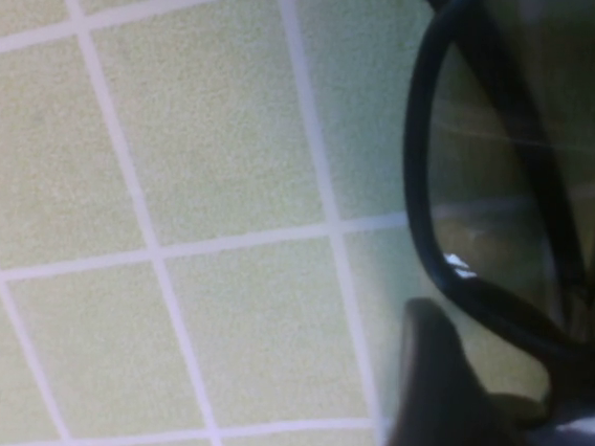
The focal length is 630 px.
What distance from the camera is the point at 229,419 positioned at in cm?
15.0

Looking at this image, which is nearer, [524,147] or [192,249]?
[524,147]

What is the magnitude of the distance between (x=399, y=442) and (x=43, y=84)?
9.7 cm

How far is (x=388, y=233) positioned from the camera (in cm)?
12.6

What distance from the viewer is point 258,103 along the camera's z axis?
0.12 m

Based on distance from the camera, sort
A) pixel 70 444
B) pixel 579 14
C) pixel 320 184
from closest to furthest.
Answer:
pixel 579 14, pixel 320 184, pixel 70 444

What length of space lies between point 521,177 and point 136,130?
0.239ft

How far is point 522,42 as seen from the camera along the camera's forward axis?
10.5cm

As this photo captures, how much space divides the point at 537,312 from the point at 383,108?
4.9 centimetres

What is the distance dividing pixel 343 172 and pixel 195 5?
0.133 ft

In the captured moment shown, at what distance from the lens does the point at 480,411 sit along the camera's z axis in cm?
7.6

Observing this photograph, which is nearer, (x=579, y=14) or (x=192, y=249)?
(x=579, y=14)

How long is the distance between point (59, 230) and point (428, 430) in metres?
0.10

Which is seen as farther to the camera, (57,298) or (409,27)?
(57,298)

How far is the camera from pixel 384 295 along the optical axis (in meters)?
0.13

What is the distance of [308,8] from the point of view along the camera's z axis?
11.3 cm

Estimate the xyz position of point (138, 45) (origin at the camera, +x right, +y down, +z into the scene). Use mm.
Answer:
(-30, -33, 119)

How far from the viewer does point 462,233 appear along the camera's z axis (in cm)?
12.0

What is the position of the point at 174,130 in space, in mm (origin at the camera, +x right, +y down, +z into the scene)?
(-24, -18, 124)

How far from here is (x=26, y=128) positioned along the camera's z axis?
0.13 metres

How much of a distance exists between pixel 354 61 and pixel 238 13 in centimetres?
2.2

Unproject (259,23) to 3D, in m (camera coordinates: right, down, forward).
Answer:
(-0.007, -0.036, 0.115)

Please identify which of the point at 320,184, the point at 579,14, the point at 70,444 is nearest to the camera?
the point at 579,14
